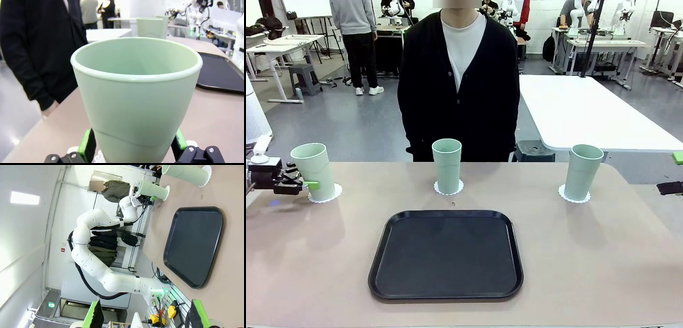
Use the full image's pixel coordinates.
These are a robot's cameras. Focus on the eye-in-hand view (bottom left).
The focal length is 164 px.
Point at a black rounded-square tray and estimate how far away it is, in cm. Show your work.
Position in the image: (195, 246)
Edges: (183, 280), (203, 206)
Size in pixels = √((203 − 183)² + (280 − 206)²) = 77 px
Actual size ≈ 26.5 cm
Depth = focal length × actual size / size in pixels = 164 × 26.5 / 77 = 56.4 cm
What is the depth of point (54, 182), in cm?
337.3
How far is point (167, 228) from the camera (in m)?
0.820
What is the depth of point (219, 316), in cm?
37.1
